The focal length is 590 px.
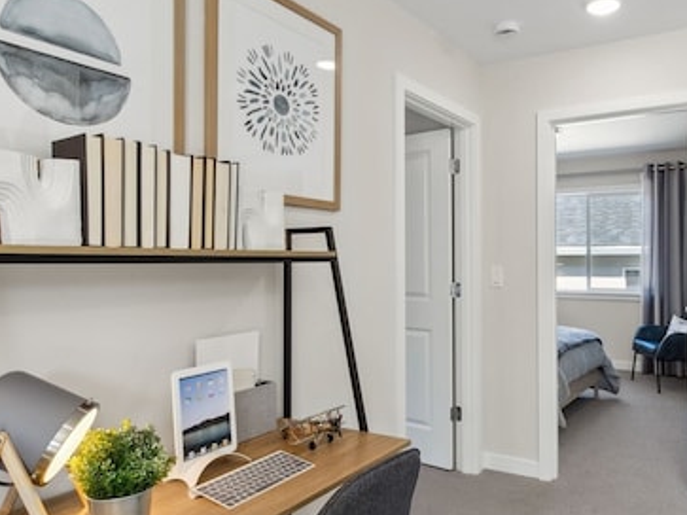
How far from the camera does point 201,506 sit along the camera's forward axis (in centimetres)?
142

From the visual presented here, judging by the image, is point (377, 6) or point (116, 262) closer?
point (116, 262)

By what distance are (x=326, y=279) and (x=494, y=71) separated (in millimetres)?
1890

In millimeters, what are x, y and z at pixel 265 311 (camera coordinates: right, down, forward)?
(-241, 174, 2000)

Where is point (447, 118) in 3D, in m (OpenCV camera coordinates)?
(0.57, -0.75, 3.13)

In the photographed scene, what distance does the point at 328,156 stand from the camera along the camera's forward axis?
2.22 metres

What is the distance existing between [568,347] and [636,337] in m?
1.72

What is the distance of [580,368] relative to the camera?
4383mm

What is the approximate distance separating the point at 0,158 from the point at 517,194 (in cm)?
265

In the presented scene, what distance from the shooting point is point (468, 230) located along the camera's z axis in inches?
132

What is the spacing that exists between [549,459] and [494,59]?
2.30 meters

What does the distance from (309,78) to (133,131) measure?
0.74 m

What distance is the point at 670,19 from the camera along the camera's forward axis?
103 inches

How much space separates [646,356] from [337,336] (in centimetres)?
457

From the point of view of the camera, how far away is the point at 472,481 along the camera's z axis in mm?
3275

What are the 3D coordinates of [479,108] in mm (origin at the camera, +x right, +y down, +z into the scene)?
(813, -881, 3392)

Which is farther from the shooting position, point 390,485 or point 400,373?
point 400,373

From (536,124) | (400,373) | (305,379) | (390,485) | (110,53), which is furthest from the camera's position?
(536,124)

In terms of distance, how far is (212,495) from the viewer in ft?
4.79

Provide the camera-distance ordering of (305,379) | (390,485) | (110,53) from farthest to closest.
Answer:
(305,379) > (110,53) > (390,485)

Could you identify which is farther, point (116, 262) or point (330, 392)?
point (330, 392)

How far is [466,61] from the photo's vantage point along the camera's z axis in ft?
10.6

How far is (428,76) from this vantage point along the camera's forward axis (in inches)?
113
